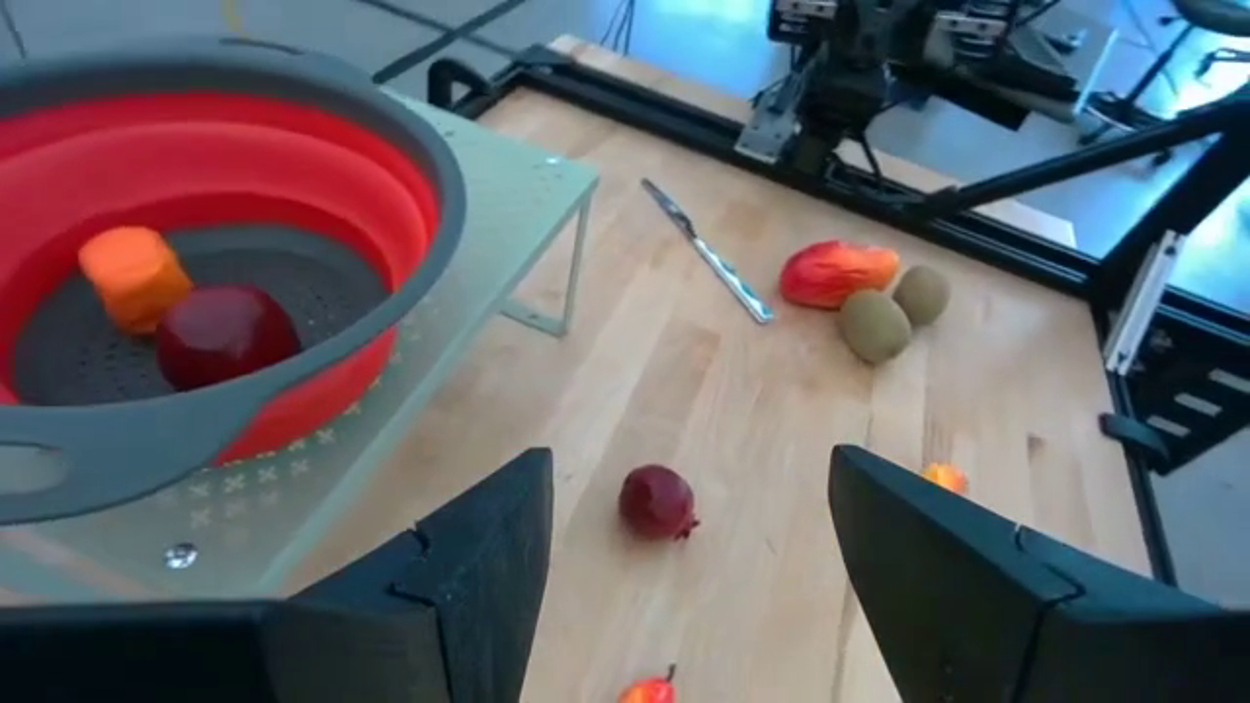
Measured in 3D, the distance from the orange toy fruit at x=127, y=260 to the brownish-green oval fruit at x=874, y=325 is fifty-two centimetres.
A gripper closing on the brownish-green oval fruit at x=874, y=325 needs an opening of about six centimetres.
